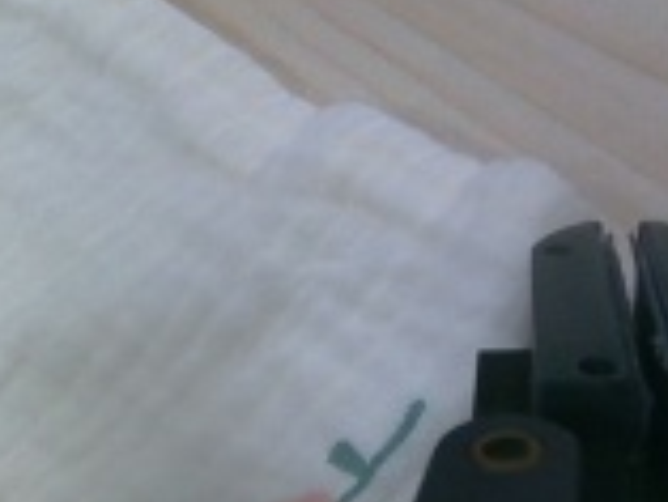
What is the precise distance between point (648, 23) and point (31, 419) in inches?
3.96

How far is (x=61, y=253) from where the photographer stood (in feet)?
0.474

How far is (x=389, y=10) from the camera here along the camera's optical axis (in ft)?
0.486

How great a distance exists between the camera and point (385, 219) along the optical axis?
0.108 metres

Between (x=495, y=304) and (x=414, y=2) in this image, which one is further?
(x=414, y=2)

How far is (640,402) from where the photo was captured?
70 mm

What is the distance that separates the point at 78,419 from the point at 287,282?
0.097ft

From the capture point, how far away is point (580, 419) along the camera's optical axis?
0.234ft

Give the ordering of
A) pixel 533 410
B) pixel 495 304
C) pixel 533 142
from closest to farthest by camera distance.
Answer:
pixel 533 410, pixel 495 304, pixel 533 142

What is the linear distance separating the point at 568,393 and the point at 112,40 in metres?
0.117

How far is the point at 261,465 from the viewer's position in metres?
0.095

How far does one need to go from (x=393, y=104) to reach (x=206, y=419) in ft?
0.192

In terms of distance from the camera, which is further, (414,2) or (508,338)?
(414,2)

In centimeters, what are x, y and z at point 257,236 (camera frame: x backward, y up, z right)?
(-11.9, 0.2, -0.9)

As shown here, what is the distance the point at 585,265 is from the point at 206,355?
0.043 meters

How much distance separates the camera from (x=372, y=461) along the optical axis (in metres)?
0.091

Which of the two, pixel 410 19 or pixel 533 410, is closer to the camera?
pixel 533 410

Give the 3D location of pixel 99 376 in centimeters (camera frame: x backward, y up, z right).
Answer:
(-11.7, -1.5, -2.6)

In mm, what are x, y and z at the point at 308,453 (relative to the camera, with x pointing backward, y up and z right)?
(-94, -20, -2)

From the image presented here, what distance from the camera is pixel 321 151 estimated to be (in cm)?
13.7

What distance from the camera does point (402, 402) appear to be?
93 millimetres

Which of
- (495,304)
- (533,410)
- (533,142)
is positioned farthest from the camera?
(533,142)

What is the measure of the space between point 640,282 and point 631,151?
41 millimetres
